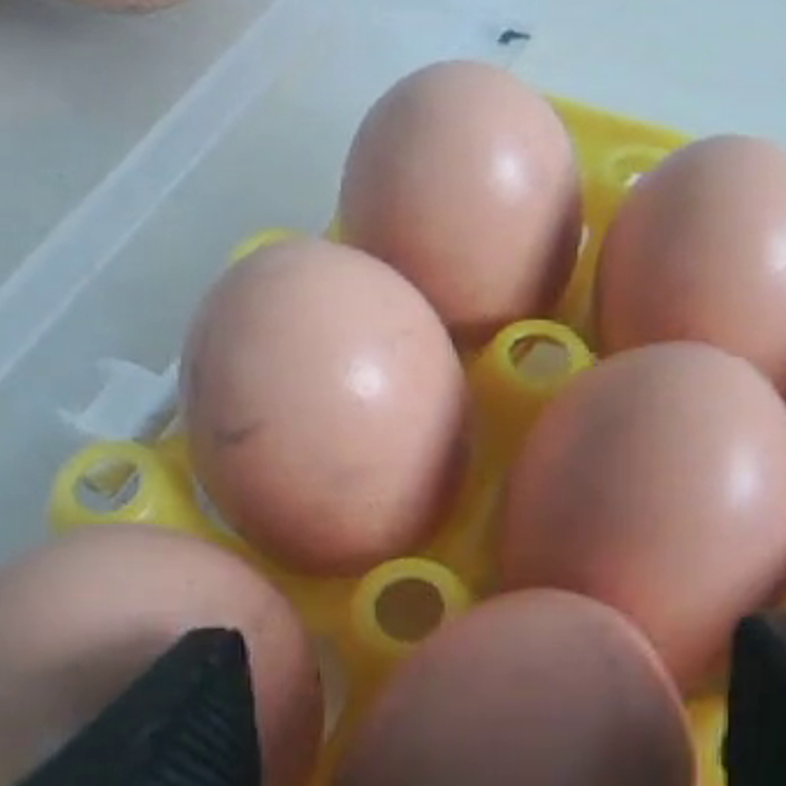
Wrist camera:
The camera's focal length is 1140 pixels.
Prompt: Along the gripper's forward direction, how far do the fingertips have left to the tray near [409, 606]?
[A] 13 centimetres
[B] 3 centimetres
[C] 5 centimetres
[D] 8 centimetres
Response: [B] 3 centimetres

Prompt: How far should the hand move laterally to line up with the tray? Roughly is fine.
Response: 1 centimetre to the left

